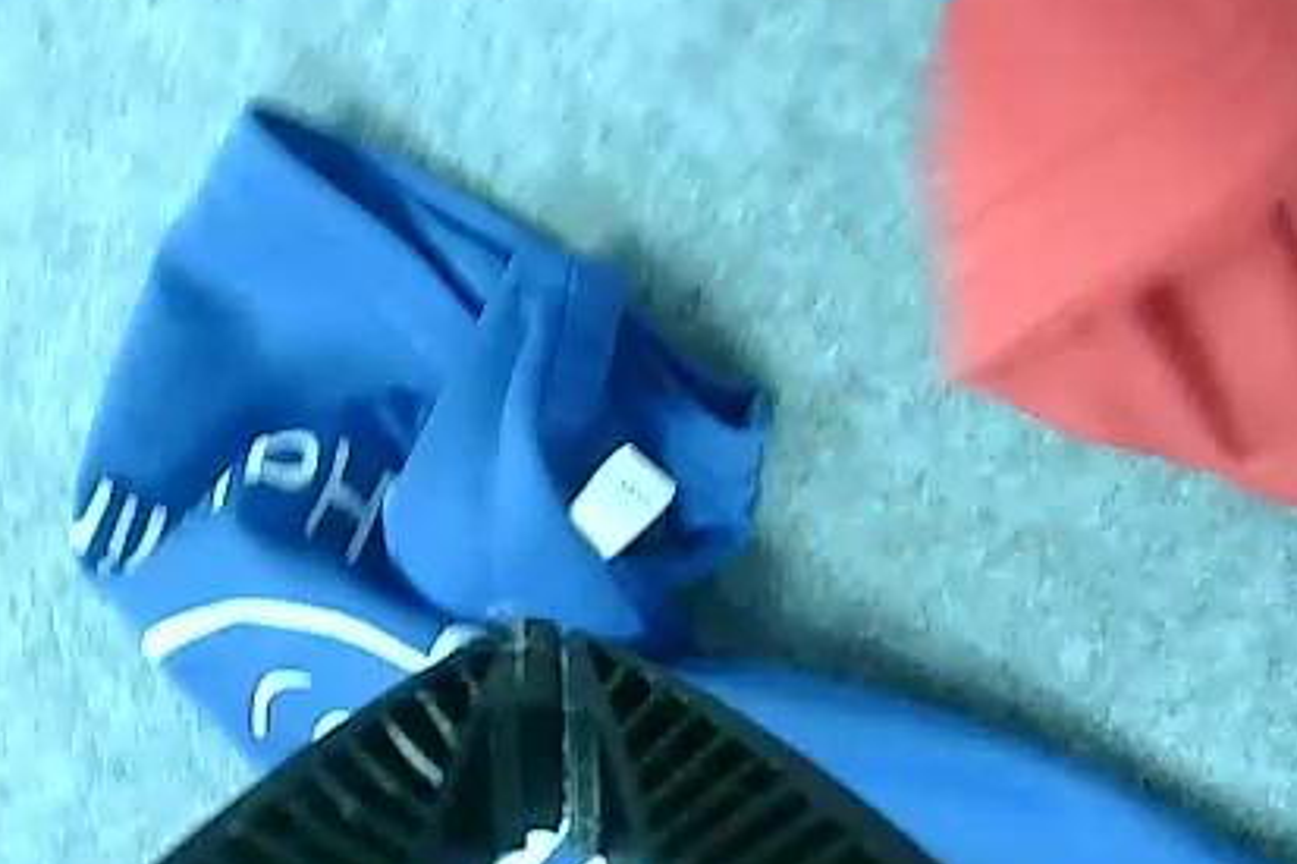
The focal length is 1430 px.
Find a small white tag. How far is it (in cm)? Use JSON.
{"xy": [623, 504], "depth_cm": 24.5}
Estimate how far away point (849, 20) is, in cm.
25.2
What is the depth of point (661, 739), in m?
0.112
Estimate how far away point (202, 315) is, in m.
0.277
